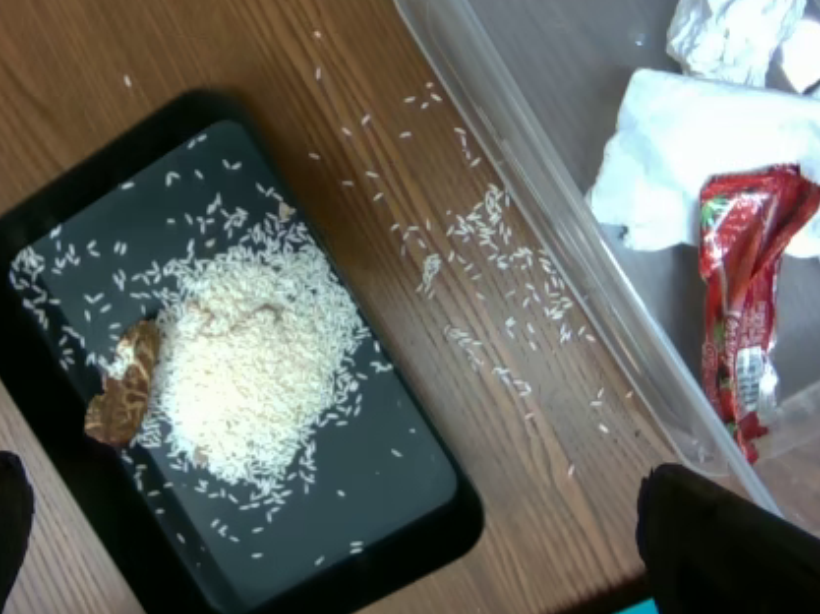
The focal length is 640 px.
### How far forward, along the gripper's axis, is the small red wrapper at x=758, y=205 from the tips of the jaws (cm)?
20.7 cm

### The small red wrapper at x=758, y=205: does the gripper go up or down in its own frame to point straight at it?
down

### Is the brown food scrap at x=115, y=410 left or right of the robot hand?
left

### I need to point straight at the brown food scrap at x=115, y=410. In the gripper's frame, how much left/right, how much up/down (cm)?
left by 12.2 cm, then down by 15.2 cm

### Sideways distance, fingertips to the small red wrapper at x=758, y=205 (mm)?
right by 195 mm

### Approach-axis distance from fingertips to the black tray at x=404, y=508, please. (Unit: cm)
19.2 cm

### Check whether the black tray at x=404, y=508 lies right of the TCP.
yep

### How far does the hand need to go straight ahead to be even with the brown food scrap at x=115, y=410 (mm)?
206 mm

